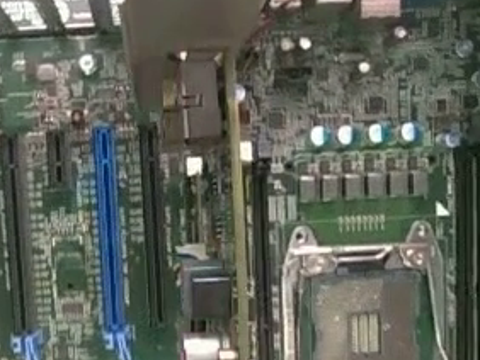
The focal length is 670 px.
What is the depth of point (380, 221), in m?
0.308
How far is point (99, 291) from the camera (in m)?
0.307
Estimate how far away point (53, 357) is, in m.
0.308
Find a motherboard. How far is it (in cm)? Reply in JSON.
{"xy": [33, 221], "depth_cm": 30.3}
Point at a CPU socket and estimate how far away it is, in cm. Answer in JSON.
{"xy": [361, 306], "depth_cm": 30.9}
